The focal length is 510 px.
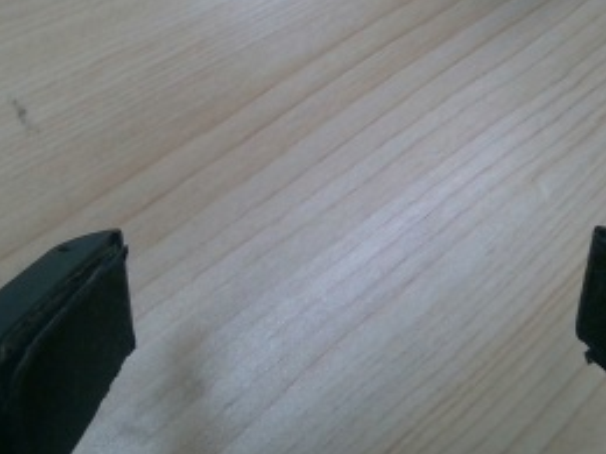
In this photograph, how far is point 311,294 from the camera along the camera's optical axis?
13.5 centimetres

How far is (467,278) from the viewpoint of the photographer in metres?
0.138

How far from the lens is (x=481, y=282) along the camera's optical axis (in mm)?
137

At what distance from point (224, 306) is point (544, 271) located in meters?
0.087

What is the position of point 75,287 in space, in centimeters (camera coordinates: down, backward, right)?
(0.9, -7.6, -3.4)

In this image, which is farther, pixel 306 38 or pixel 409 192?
pixel 306 38

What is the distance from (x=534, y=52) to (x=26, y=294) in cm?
17.0

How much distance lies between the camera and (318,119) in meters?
0.159

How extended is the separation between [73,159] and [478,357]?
12.8 cm

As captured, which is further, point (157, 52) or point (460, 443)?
point (157, 52)

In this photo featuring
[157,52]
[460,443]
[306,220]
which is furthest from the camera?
[157,52]

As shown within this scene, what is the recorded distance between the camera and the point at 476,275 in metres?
0.138

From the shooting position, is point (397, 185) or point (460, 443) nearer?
point (460, 443)

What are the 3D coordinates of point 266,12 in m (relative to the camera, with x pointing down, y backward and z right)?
(-0.076, -0.177, -0.013)

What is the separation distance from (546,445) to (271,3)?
16.0cm

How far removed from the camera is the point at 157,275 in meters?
0.137

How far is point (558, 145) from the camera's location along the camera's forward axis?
0.156 meters

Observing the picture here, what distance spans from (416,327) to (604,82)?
10.8 centimetres

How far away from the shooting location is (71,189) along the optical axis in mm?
147

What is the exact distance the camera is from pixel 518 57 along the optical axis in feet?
0.559

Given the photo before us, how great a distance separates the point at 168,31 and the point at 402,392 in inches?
5.43

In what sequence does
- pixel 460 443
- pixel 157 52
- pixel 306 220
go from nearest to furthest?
pixel 460 443 → pixel 306 220 → pixel 157 52

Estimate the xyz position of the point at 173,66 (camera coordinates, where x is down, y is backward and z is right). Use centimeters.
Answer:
(-5.3, -16.7, -4.3)
